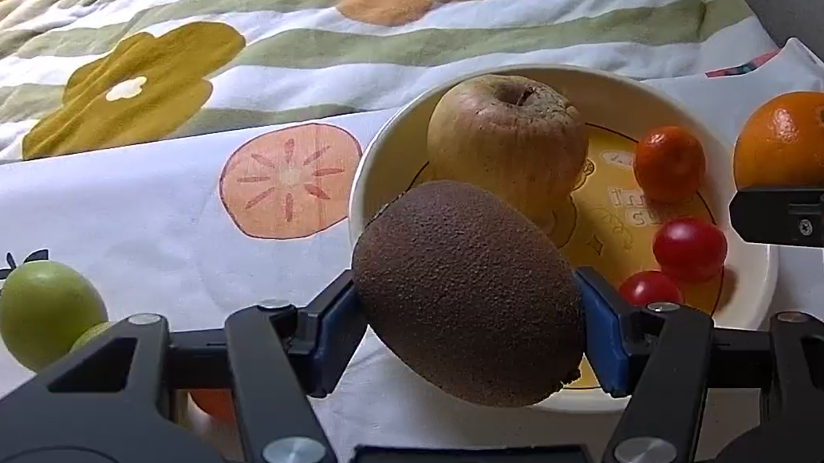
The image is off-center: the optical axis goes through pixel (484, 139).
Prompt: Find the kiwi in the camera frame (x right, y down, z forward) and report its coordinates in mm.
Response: (-1, 30, 123)

